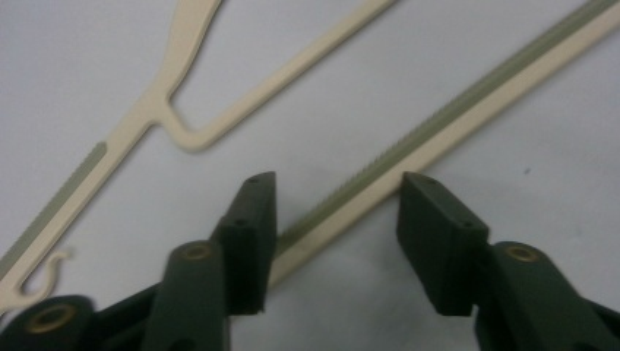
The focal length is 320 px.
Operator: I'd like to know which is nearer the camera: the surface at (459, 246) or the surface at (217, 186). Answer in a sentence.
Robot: The surface at (459, 246) is nearer the lens.
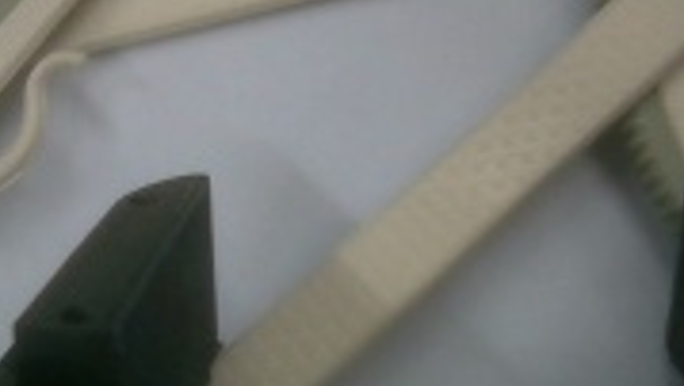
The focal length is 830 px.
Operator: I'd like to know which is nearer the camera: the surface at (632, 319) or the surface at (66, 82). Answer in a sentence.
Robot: The surface at (632, 319) is nearer the lens.
